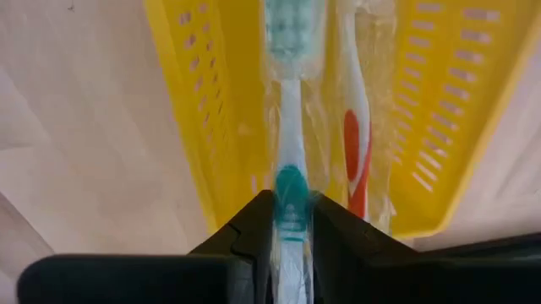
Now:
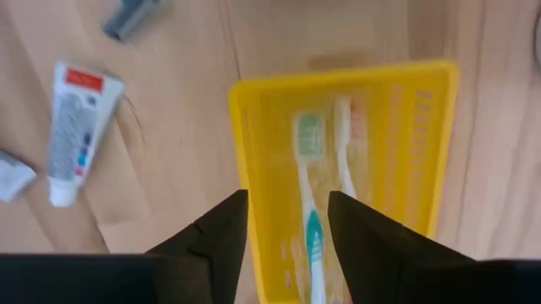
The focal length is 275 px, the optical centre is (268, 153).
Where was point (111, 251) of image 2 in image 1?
out of view
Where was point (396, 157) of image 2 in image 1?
[432, 35]
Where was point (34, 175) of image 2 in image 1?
out of view
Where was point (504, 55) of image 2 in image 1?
out of view
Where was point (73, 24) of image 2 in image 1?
out of view
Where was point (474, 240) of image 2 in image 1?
[490, 168]
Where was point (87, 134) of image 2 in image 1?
out of view
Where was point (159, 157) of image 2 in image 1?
[35, 36]
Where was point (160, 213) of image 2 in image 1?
[62, 134]
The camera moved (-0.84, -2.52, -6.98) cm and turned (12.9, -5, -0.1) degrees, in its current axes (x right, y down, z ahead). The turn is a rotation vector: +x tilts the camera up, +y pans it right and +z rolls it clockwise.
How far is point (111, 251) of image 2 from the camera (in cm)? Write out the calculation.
In image 1: out of view, so can't triangulate
Estimated depth: about 23.3 cm
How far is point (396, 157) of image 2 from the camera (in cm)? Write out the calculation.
In image 1: (432, 35)
Lens distortion: small
Without the rotation = (432, 35) rotated by (-12.9, 5, 0.1) degrees = (454, 99)
Shift in x = 454 - 396 = 58 px
Pixels from centre = 454 - 268 = 186 px
Depth = (focal length * move right - pixels from centre * move ahead) / shift = (275 * (-0.84) - 186 * (-6.98)) / 58 = (-231 - (-1298.28)) / 58 = 1067.28 / 58 = 18.4 cm
